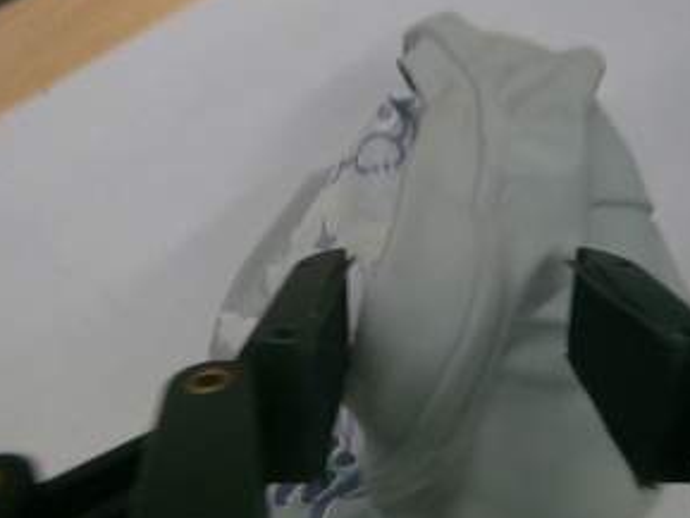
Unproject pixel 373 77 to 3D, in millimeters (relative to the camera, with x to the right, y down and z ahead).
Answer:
(17, -105, 300)

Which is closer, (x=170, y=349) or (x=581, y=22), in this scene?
(x=170, y=349)

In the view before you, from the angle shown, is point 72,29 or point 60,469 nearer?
point 60,469

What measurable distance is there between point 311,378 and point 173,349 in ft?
0.623

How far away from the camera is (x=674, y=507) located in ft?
0.659

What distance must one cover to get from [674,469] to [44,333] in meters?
0.262

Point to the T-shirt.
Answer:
(485, 225)

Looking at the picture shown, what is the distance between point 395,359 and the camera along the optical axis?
0.098 meters

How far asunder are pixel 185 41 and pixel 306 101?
0.086m

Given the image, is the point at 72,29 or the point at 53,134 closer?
the point at 53,134

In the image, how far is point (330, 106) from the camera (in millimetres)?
295

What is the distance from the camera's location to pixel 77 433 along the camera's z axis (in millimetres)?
235

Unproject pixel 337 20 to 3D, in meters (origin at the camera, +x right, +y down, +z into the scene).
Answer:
(-0.003, -0.146, 0.320)

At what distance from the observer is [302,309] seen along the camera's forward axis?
0.268 feet

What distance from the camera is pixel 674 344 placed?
6.2 cm

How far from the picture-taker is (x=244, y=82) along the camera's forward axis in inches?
12.01

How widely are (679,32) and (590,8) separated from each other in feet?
0.187

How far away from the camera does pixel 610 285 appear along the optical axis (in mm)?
81
